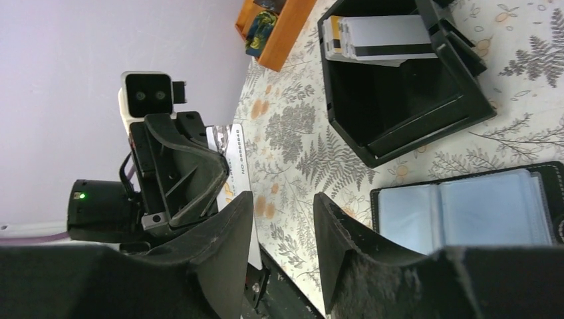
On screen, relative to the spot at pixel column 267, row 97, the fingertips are lower.
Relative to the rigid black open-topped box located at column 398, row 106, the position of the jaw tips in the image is lower.
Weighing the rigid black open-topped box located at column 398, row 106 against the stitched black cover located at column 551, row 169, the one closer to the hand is the stitched black cover.
